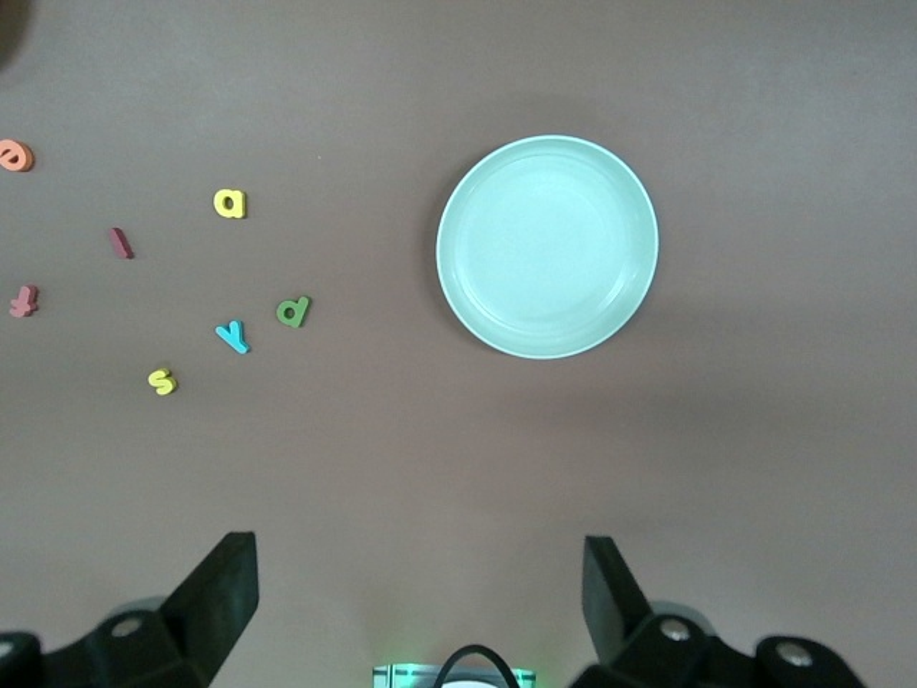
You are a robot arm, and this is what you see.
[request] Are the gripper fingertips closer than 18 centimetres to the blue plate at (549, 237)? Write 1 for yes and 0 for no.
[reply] 0
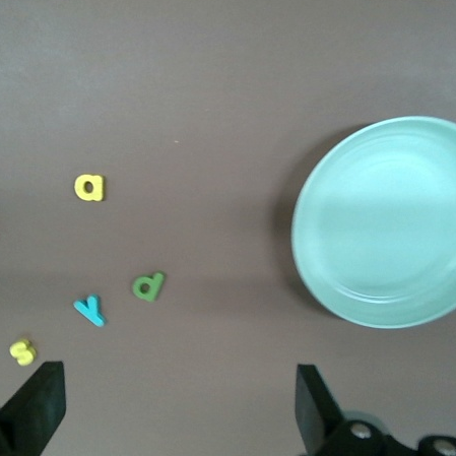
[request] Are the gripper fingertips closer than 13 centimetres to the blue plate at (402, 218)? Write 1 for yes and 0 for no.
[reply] 0
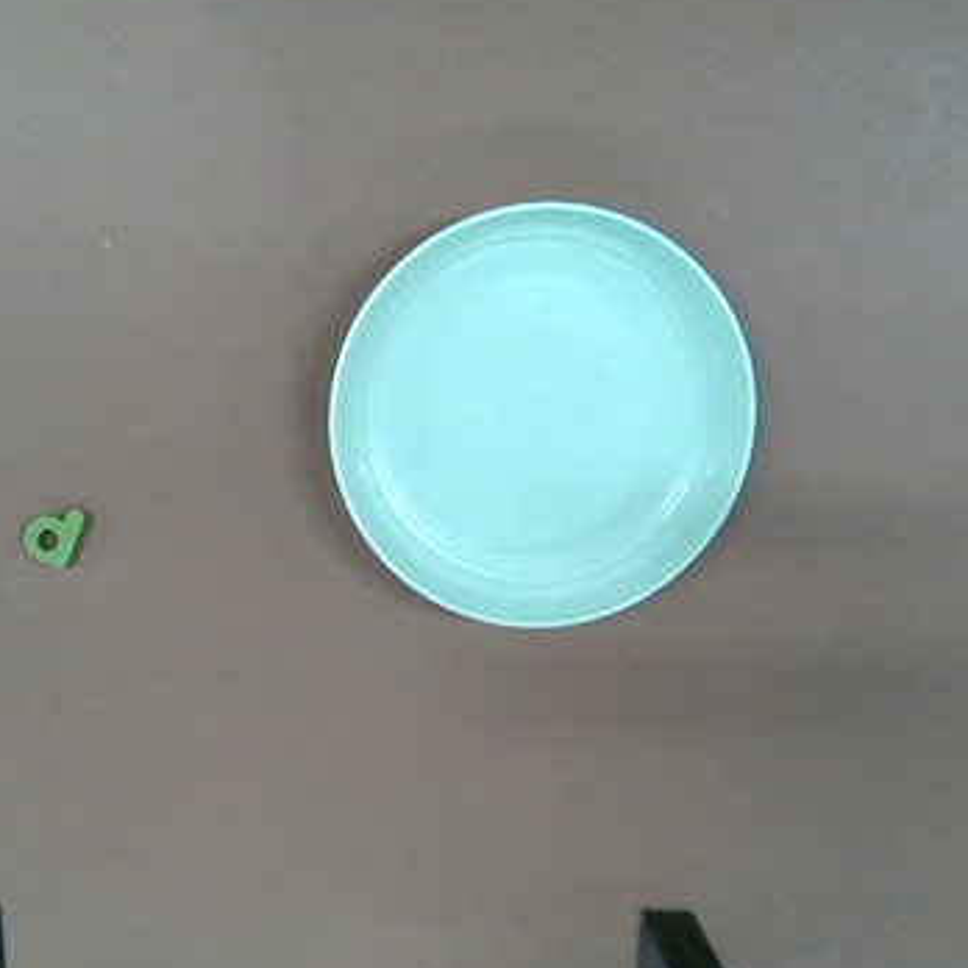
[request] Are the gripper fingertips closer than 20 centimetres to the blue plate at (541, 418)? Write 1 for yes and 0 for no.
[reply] 0
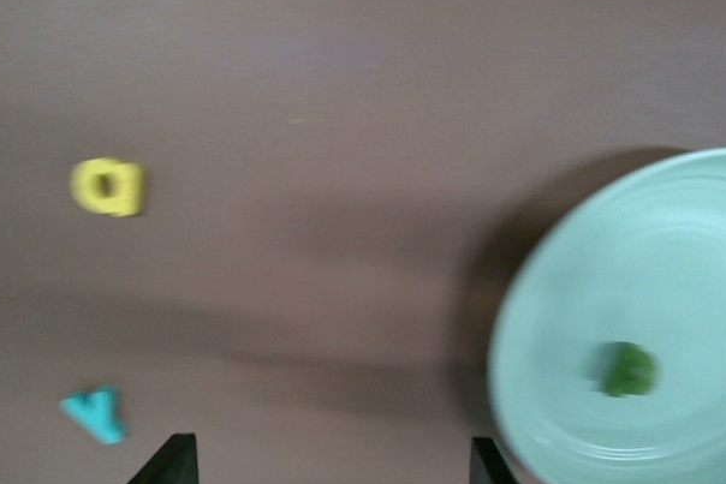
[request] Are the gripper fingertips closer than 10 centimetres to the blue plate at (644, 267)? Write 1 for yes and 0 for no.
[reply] 0
